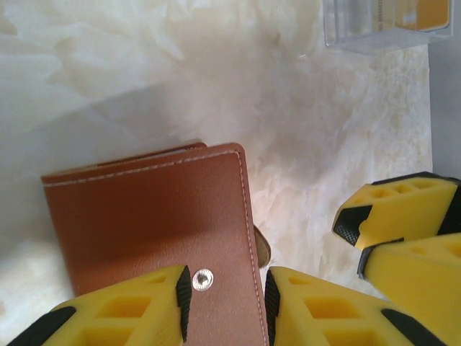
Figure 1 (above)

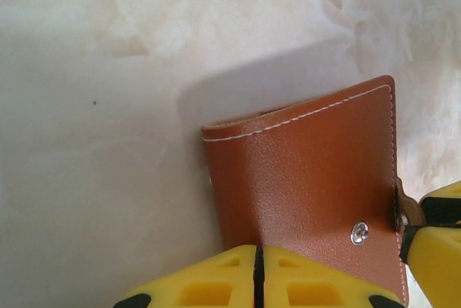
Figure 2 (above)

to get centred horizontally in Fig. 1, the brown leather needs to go right.
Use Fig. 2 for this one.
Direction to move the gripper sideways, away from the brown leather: left.
